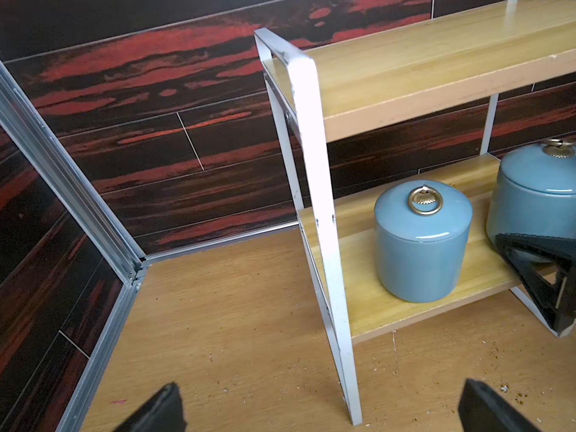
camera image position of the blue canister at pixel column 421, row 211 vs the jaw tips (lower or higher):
higher
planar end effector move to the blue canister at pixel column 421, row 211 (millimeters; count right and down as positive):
[75, -5]
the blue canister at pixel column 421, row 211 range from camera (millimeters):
212
